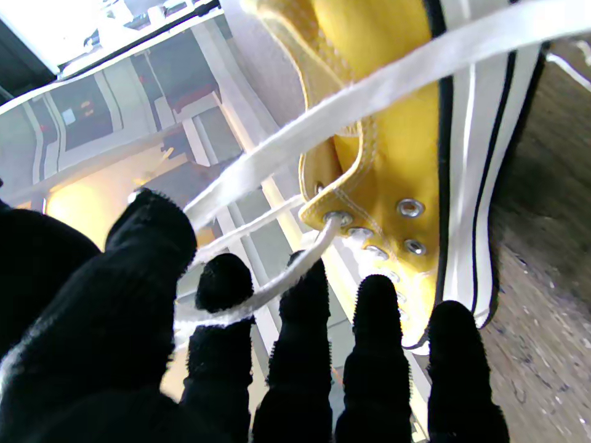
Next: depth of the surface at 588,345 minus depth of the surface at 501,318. -5 cm
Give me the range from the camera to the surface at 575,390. 13 cm
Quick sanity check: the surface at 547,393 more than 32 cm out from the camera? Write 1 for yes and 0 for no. 0
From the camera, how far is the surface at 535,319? 14 cm
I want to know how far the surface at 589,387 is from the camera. 13 cm
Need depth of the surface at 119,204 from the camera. 65 cm
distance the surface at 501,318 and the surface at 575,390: 4 cm
